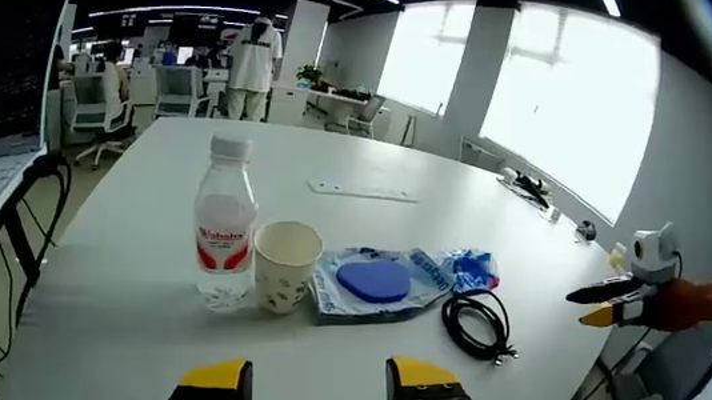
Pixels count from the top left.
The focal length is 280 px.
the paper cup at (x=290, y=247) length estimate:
0.096 meters.
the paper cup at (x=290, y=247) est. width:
0.055 meters.
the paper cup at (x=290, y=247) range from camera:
0.304 meters.
